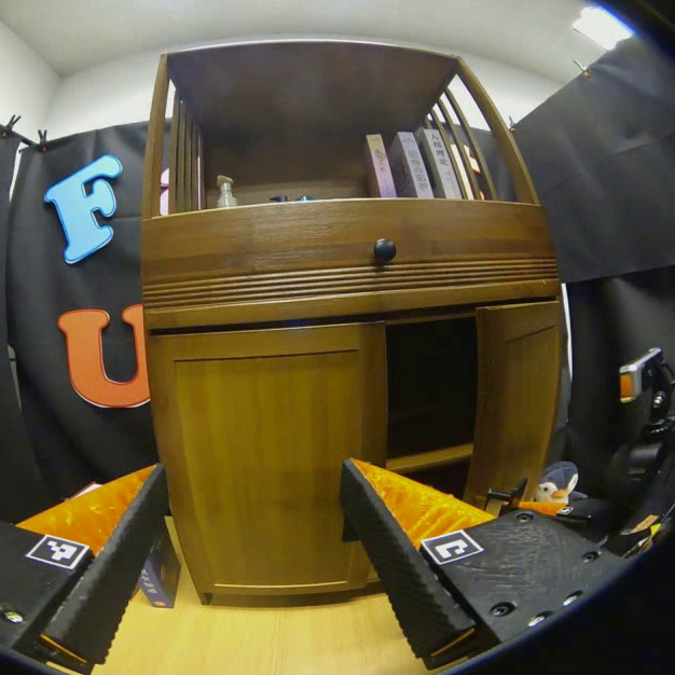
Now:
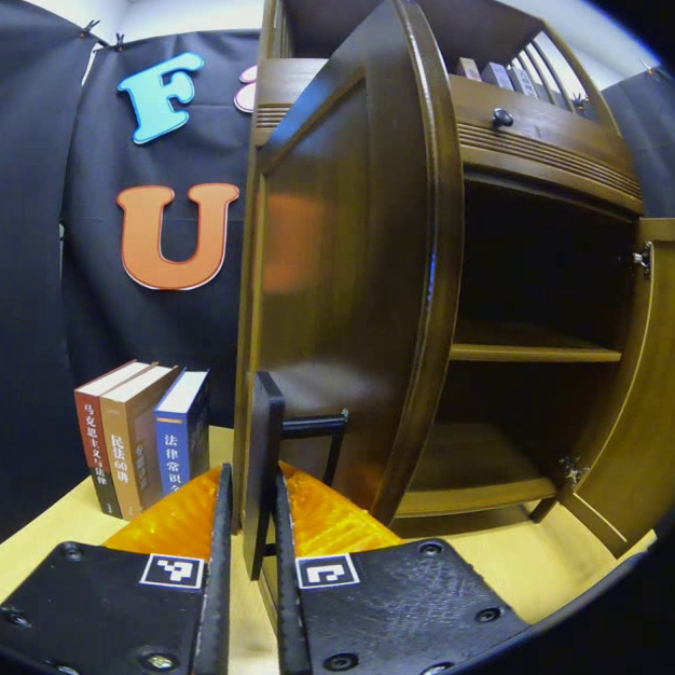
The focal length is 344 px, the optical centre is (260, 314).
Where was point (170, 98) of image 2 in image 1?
[94, 211]
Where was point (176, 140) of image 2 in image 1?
[104, 258]
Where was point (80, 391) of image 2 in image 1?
hidden
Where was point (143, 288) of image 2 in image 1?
[95, 407]
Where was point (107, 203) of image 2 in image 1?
[49, 326]
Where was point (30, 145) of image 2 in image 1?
out of view
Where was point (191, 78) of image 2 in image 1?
[111, 186]
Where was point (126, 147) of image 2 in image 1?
[59, 266]
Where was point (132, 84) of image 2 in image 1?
[57, 194]
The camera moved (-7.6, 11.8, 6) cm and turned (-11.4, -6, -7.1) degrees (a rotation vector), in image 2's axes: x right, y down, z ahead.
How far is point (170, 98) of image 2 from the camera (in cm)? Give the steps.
Same point in image 1: (94, 211)
Lens distortion: too large to triangulate
Depth ≈ 70.7 cm
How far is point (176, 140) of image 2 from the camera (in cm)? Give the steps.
Same point in image 1: (104, 258)
Lens distortion: too large to triangulate
Depth ≈ 71.8 cm
